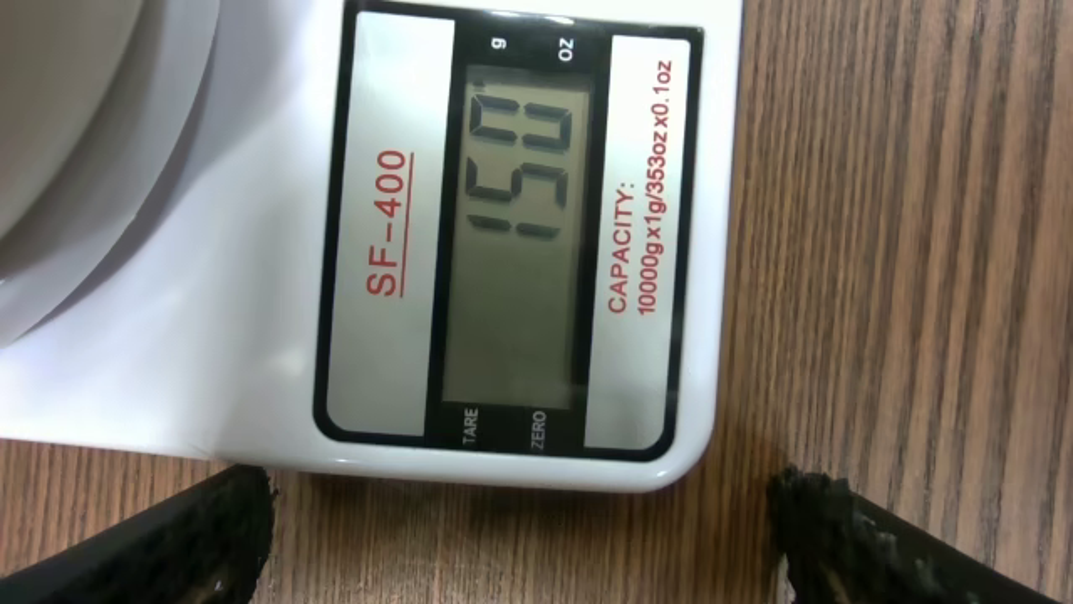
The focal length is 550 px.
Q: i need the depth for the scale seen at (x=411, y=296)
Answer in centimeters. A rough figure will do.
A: around 8 cm
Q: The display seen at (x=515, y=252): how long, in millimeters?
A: around 51 mm
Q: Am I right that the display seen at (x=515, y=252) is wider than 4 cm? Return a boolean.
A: false
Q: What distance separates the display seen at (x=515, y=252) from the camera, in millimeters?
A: around 84 mm
